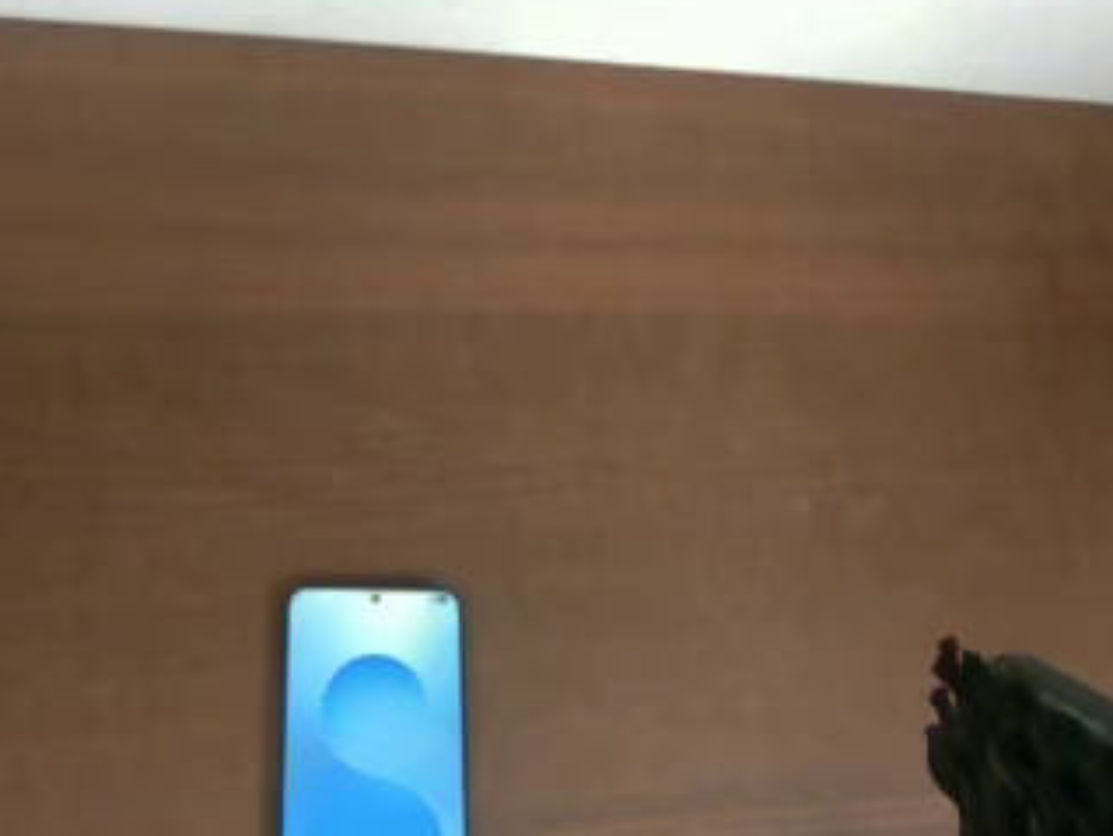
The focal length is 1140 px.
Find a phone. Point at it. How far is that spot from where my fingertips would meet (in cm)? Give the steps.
Where the fingertips would meet: at (434, 705), depth ≈ 9.5 cm
Phone: at (369, 690), depth ≈ 46.2 cm
Ahead = object depth − fingertip depth = 46.2 − 9.5 = 36.7 cm
Right of the fingertips ≈ -3.0 cm
Down from the fingertips ≈ 12.4 cm
Distance = √(ahead² + right² + down²) = √(36.7² + (-3.0)² + 12.4²) = 38.9 cm
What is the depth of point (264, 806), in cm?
44.2
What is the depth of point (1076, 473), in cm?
61.7
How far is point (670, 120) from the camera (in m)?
0.64
